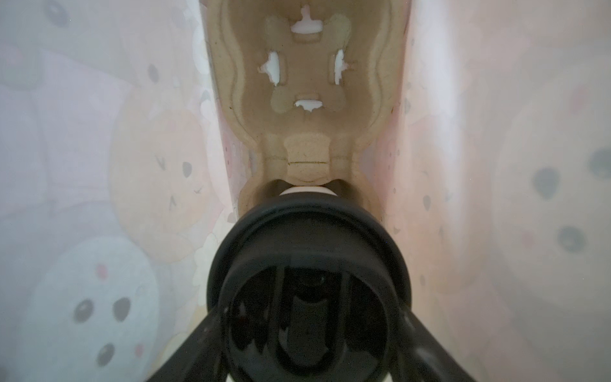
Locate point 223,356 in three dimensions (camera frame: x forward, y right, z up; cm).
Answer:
(7.0, -2.6, -4.9)

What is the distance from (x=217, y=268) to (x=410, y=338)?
6.8 cm

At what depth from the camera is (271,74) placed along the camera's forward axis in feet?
0.48

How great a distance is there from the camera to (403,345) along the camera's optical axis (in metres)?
0.07

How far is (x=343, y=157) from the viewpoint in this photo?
146 millimetres

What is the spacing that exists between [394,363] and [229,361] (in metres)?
0.05

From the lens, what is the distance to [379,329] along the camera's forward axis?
71mm

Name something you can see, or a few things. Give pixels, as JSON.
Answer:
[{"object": "lidded cup", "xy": [309, 224]}]

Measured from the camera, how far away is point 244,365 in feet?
0.24

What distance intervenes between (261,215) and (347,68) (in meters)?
0.12

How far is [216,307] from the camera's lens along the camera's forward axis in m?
0.07

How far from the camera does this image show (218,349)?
0.222 ft

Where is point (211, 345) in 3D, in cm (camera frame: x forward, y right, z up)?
(6.4, -2.7, -4.2)

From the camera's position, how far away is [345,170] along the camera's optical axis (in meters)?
0.15
